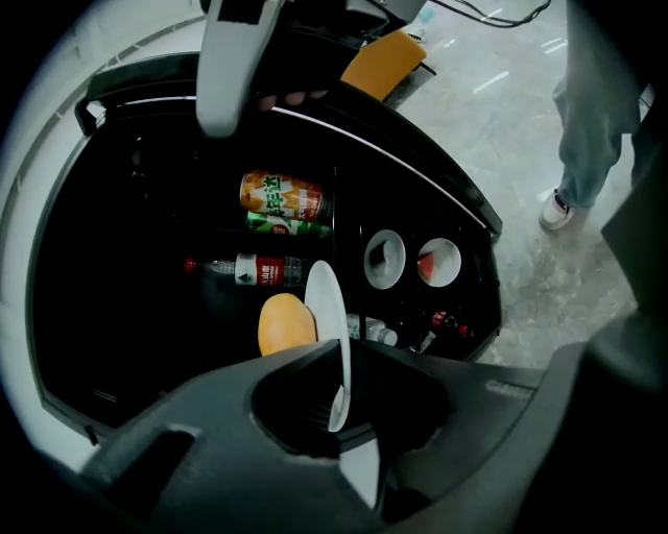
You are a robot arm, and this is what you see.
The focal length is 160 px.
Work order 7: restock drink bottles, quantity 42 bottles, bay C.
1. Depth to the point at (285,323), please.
about 13.4 centimetres
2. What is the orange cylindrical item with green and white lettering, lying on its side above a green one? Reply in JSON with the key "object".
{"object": "drink can"}
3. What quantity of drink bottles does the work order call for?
The work order calls for 42 bottles.
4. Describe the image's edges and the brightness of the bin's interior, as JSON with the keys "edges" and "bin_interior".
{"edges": "dark, rounded vignette", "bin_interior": "very dark"}
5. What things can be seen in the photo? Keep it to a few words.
Cans, bottles, white dishes, a yellow rounded object, a gripper, a person's leg and shoe
